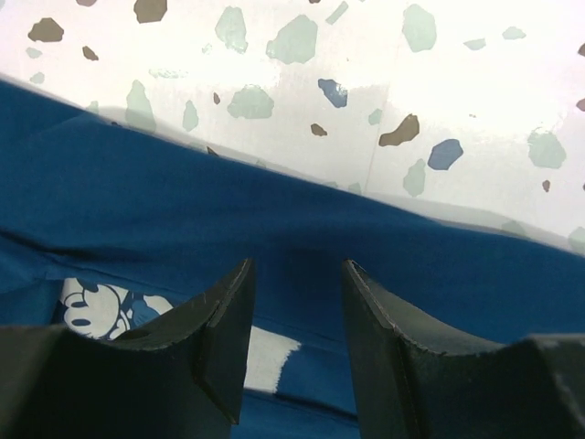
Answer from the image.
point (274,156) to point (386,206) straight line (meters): 0.058
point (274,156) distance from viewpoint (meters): 0.173
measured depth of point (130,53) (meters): 0.169
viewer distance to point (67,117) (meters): 0.181
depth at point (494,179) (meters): 0.161
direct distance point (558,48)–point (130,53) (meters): 0.186
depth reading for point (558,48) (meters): 0.143
